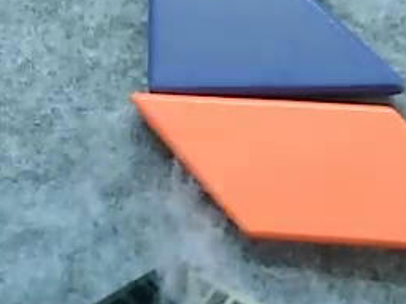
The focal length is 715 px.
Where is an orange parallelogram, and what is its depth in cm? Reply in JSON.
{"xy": [327, 174], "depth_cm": 12.5}
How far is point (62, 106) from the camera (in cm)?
13.9
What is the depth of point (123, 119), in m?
0.138
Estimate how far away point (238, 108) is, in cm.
12.8
